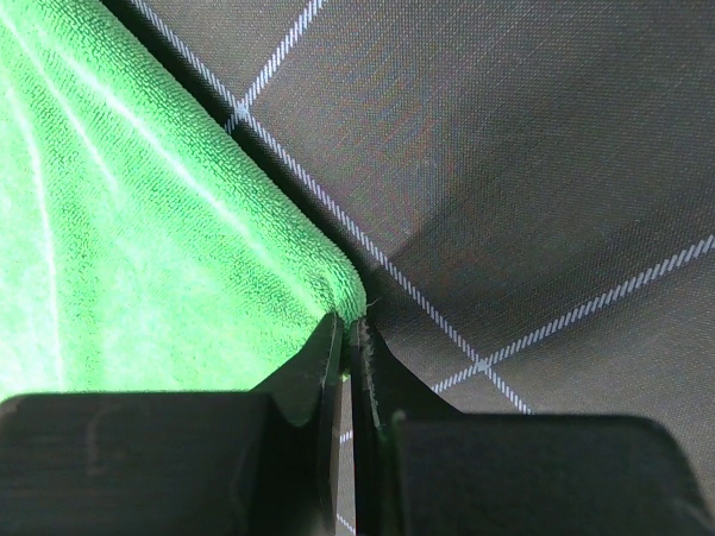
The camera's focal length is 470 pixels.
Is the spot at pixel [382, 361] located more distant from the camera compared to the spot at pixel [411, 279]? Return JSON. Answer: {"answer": false}
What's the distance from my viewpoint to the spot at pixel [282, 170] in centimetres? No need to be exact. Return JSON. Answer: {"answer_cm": 14}
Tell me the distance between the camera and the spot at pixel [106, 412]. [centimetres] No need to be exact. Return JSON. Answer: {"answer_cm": 3}
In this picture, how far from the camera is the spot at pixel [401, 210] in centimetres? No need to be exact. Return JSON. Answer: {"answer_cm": 13}
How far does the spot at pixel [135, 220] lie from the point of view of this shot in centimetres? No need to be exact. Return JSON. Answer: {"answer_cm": 15}
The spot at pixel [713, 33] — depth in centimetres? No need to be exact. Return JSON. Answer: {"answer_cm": 9}
